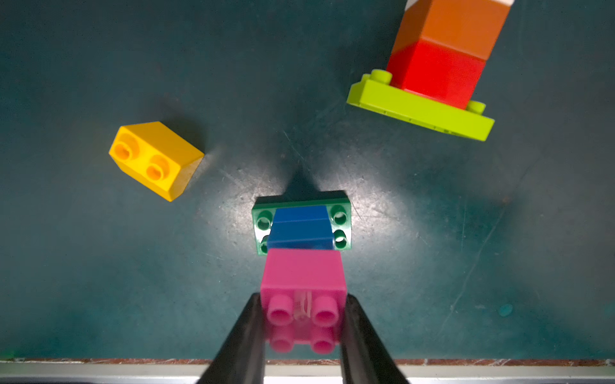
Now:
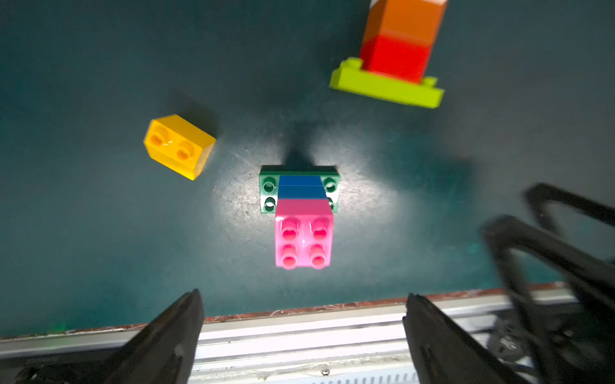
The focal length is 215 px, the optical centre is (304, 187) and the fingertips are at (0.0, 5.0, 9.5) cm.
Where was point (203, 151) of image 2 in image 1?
[184, 169]
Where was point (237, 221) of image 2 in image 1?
[223, 252]
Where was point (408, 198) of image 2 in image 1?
[432, 244]
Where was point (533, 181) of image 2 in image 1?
[588, 238]
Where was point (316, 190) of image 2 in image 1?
[320, 229]
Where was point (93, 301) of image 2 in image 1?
[47, 328]
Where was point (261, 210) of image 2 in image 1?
[253, 243]
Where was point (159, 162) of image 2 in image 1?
[132, 177]
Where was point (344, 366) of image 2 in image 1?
out of view
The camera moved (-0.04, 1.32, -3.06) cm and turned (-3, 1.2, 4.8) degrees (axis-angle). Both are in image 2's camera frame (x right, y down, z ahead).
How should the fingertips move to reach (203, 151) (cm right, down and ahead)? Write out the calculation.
In image 1: (184, 169)
Lens distortion: small
With the camera's turn undone = (184, 169) rotated by (3, -1.2, -4.8) degrees = (176, 168)
Shift in x = 176 - 203 = -27 px
Pixels from centre = 176 - 304 = -128 px
Depth = (focal length × move right - pixels from centre × move ahead) / shift = (215 × (-0.04) - (-128) × (-3.06)) / (-27) = (-8.6 - 391.68) / (-27) = -400.28 / (-27) = 14.8 cm
Right of the camera ≈ -7.0 cm
Down from the camera ≈ -2.3 cm
From the fingertips = (right, down, depth) - fingertips = (-7.0, -2.3, 14.8) - (0.0, 5.0, 9.5) = (-7.0, -7.3, 5.3) cm
Is that point where the fingertips would close? no
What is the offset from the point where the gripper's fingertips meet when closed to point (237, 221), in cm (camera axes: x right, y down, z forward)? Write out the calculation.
In image 1: (223, 252)
Lens distortion: small
With the camera's turn undone = (223, 252) rotated by (3, -1.2, -4.8) degrees = (224, 247)
Shift in y = 247 - 221 = 26 px
Pixels from centre = 247 - 187 = 60 px
Depth = (focal length × move down - pixels from centre × move ahead) / shift = (215 × 1.32 - 60 × (-3.06)) / 26 = (283.8 - (-183.6)) / 26 = 467.4 / 26 = 18.0 cm
Right of the camera = (x - centre x) × depth / focal length = (237 - 304) × 18.0 / 215 = -5.6 cm
Down from the camera = (y - centre y) × depth / focal length = (221 - 187) × 18.0 / 215 = 2.8 cm
From the fingertips = (right, down, depth) - fingertips = (-5.6, 2.8, 18.0) - (0.0, 5.0, 9.5) = (-5.6, -2.2, 8.5) cm
Is that point where the fingertips would close? no
